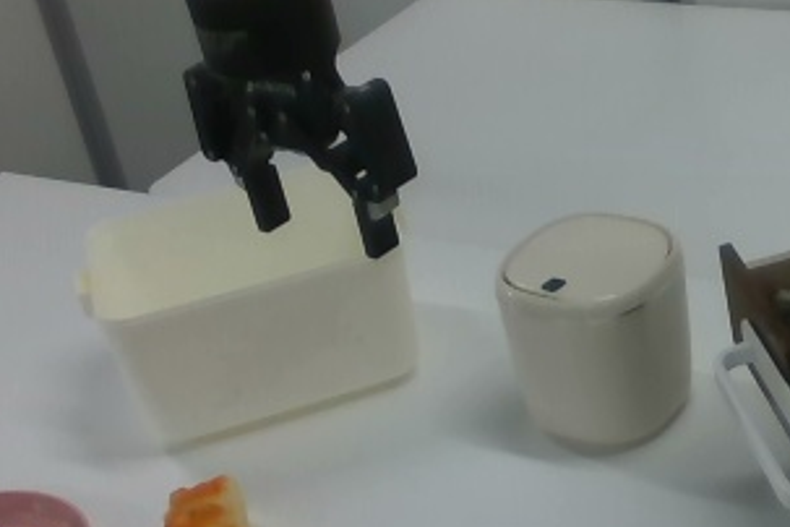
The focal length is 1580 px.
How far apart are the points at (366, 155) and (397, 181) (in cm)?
2.4
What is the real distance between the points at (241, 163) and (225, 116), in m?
0.030
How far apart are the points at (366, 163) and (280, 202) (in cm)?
12.1
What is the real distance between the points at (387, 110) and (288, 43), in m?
0.062
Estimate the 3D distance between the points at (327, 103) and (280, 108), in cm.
2.9
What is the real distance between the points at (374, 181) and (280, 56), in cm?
8.2
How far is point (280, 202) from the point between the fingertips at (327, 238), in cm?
4.6
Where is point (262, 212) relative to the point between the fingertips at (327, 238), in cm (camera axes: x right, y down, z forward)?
-4.1, -1.6, 1.2
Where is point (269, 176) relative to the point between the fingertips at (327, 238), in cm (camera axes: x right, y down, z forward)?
-3.6, -3.8, 1.2
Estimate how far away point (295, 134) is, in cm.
86.9
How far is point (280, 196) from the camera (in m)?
0.953
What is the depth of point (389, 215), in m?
0.889
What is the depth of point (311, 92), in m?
0.853
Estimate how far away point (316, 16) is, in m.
0.843
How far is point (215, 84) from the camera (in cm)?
91.1
